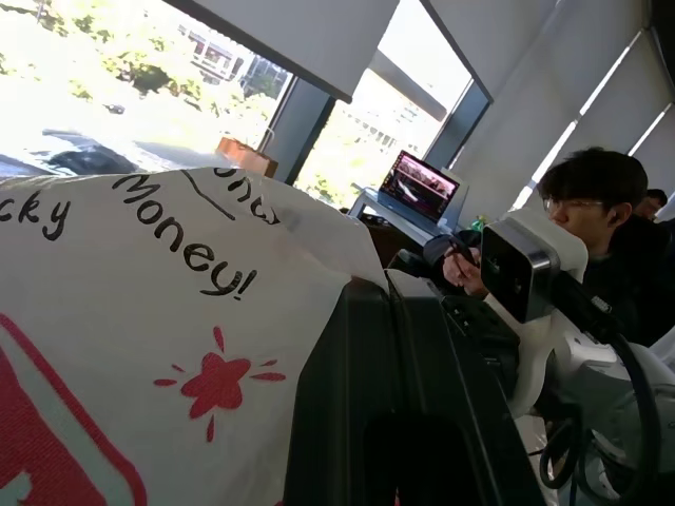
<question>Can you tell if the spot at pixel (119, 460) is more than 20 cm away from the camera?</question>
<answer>no</answer>
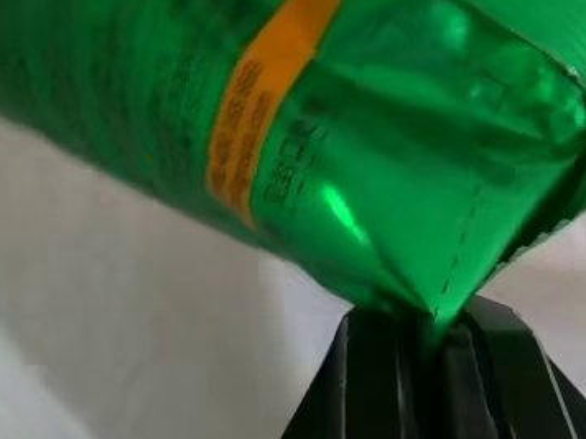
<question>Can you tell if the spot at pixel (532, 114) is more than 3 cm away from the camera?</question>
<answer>yes</answer>
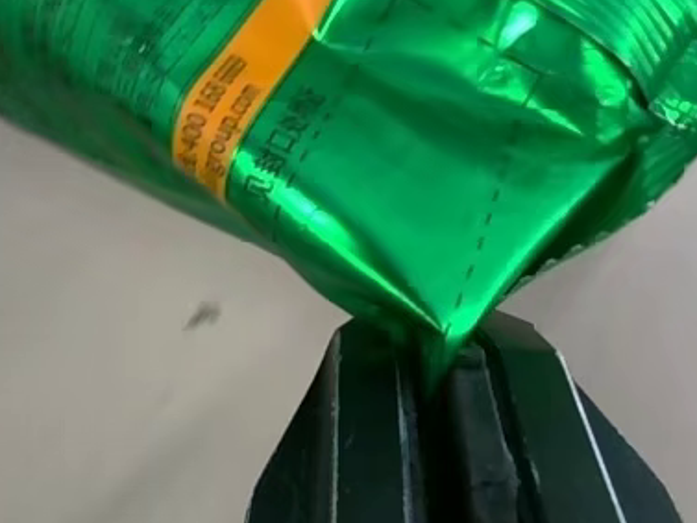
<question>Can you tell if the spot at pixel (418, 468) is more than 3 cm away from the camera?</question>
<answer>yes</answer>
